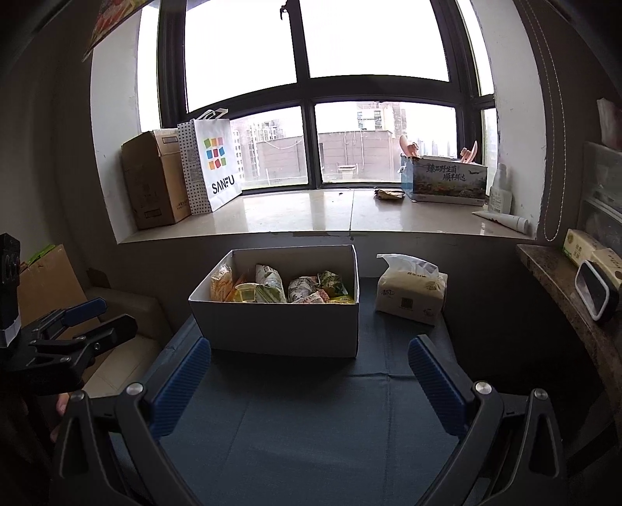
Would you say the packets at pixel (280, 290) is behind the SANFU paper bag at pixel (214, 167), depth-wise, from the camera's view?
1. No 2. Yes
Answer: 1
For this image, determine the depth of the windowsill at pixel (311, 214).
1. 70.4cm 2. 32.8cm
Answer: 1
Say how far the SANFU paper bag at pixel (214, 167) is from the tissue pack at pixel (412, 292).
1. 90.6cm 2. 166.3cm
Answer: 1
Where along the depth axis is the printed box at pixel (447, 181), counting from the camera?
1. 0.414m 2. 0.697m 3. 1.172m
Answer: 2
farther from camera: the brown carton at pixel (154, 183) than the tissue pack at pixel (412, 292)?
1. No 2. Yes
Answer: 2
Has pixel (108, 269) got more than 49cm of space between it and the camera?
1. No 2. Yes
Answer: 2
